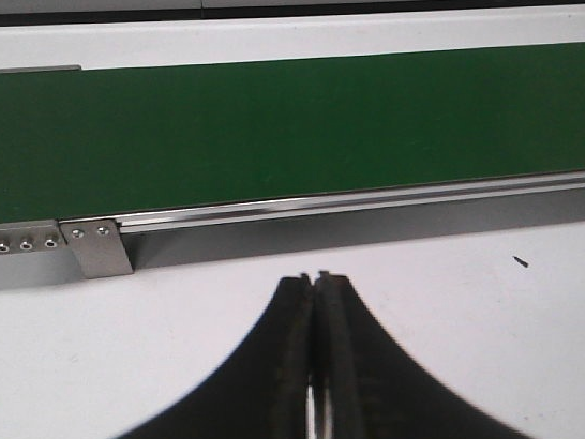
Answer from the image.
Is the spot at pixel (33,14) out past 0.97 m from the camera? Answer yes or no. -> no
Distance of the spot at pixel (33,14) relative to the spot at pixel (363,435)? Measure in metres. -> 0.626
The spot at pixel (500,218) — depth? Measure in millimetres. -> 438
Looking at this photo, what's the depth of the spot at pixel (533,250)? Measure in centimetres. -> 42.0
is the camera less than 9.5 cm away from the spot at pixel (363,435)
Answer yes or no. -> yes
